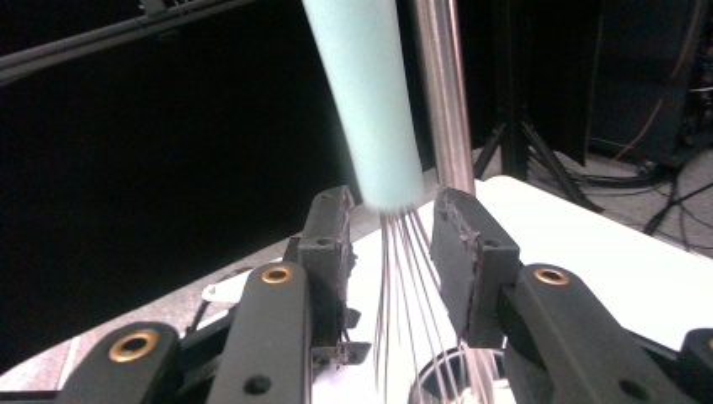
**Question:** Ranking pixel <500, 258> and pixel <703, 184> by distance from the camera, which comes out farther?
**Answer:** pixel <703, 184>

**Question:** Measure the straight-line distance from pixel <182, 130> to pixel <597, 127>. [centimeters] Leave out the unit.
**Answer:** 152.3

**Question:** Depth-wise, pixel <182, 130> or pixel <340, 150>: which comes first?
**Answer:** pixel <182, 130>

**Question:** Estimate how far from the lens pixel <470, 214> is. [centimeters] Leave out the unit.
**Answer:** 8.4

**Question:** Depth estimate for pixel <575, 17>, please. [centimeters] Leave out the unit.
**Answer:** 111.2

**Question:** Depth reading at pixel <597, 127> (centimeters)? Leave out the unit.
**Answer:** 145.5

